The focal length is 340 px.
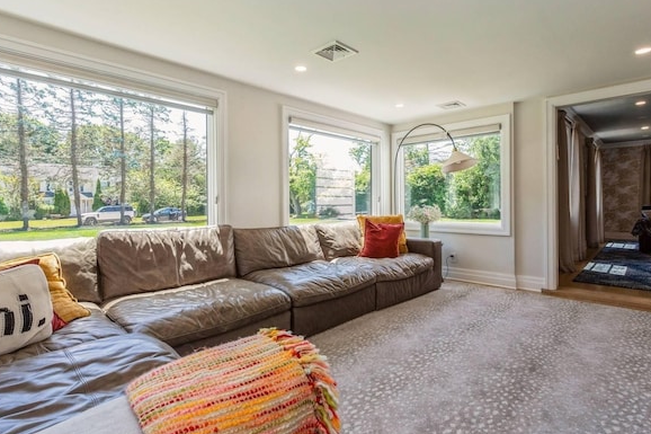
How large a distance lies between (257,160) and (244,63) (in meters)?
0.95

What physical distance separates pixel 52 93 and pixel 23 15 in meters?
0.47

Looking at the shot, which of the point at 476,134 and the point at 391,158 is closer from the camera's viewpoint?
the point at 476,134

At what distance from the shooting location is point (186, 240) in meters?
2.71

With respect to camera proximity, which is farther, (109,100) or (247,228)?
(247,228)

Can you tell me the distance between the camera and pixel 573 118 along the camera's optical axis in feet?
16.6

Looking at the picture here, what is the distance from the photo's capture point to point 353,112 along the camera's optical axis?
4439 mm

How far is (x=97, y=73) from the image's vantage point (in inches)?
97.7

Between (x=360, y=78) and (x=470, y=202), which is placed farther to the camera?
(x=470, y=202)

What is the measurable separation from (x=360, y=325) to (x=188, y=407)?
2.20 metres

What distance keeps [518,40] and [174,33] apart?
7.96ft

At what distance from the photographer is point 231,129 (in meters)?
3.26

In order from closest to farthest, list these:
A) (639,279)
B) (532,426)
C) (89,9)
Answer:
(532,426) → (89,9) → (639,279)

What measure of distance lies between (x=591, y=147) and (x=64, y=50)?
25.7ft

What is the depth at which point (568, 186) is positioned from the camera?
15.2ft

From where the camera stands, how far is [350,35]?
236cm

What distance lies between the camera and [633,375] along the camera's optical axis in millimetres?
2046

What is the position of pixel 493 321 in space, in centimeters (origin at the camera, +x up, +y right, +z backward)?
(-89, 143, -294)

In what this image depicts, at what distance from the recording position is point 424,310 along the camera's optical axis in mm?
3252

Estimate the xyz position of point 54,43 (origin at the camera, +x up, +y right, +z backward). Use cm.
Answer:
(117, -183, -229)

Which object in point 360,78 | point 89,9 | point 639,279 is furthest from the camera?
point 639,279

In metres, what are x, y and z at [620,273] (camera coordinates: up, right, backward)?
(-0.75, 3.97, -4.64)

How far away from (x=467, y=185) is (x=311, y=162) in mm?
2125
